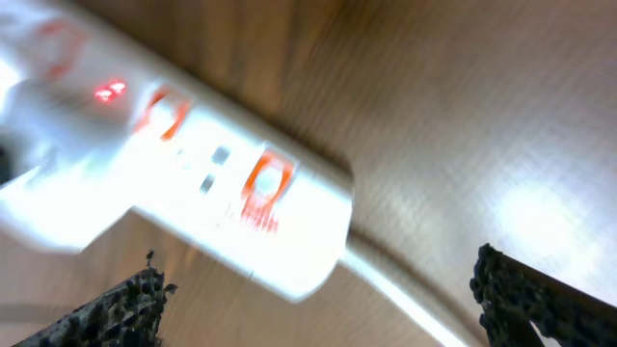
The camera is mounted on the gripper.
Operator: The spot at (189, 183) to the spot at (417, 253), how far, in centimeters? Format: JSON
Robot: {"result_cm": 12.0}
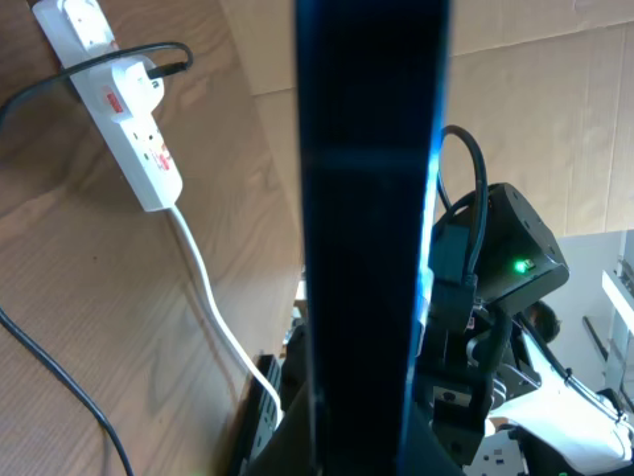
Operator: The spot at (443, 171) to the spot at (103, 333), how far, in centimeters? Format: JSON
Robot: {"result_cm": 68.1}
